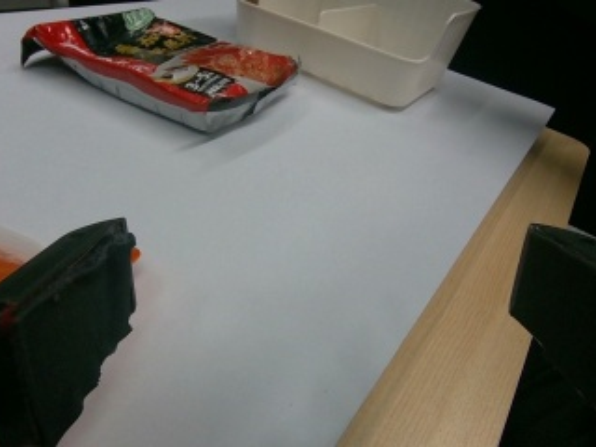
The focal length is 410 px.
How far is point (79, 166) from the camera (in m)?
0.250
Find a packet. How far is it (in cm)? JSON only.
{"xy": [196, 79], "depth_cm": 28.8}
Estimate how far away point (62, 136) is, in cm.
27.0
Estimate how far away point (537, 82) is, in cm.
52.0
